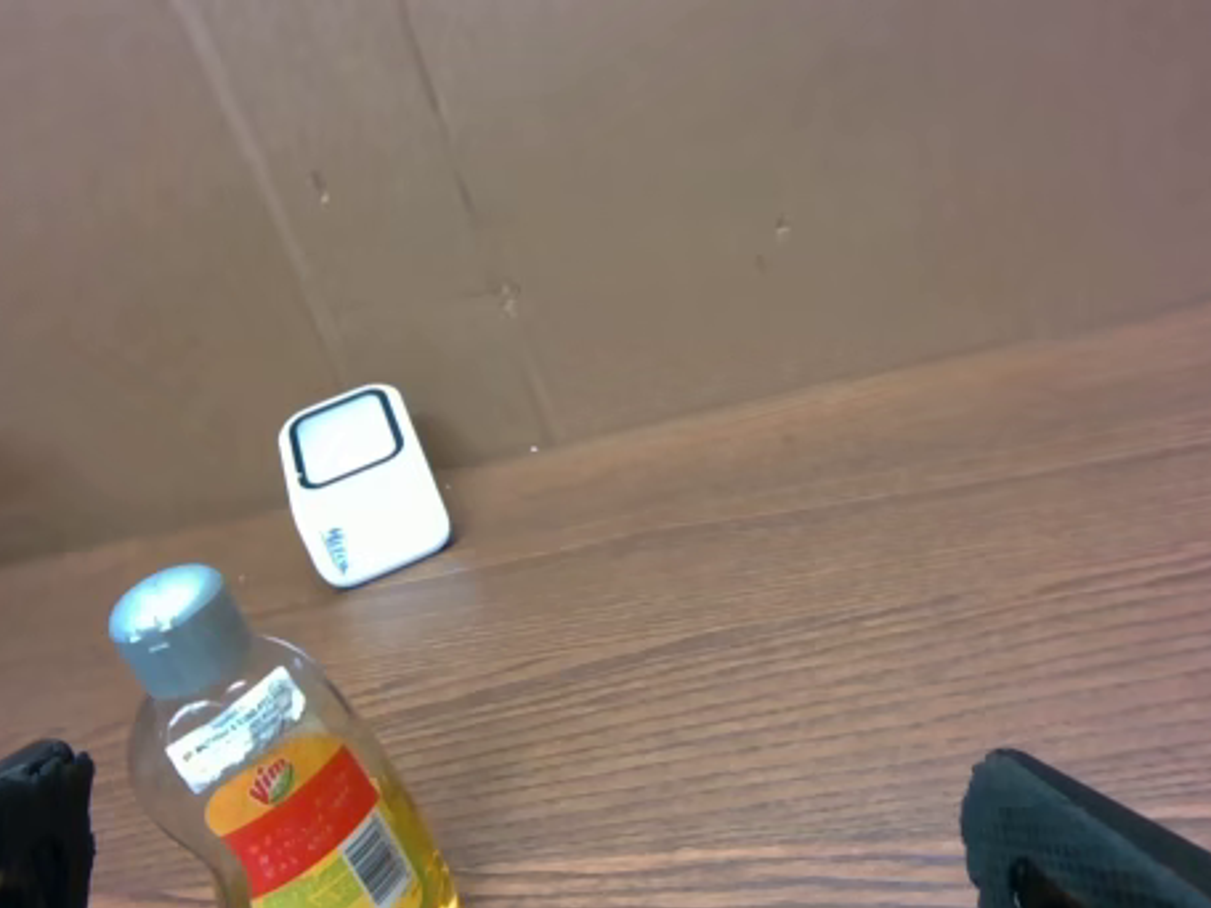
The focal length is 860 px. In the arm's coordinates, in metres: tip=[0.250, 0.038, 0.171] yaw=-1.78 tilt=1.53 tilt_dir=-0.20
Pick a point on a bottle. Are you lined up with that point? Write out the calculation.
Bottle: pixel (261, 773)
Where the gripper would land if it went straight down: below the picture
Gap right in the picture ≈ -0.103 m
Gap up in the picture ≈ 0.098 m
Picture right, in the arm's axes = (cos(yaw), sin(yaw)) = (cos(-1.78), sin(-1.78)) = (-0.208, -0.978)
Picture up, in the arm's axes = (-sin(yaw), cos(yaw)) = (0.978, -0.208)
Move = gap right × picture right + gap up × picture up = -0.103 × (-0.208, -0.978) + 0.098 × (0.978, -0.208) = (0.117, 0.080) m
Target = tip + move = (0.250, 0.038) + (0.117, 0.080) = (0.367, 0.118) m
Length of the move = √(0.117² + 0.080²) = 0.142 m
Lined up (within 0.02 m)? 0.142 ≥ 0.02, so no
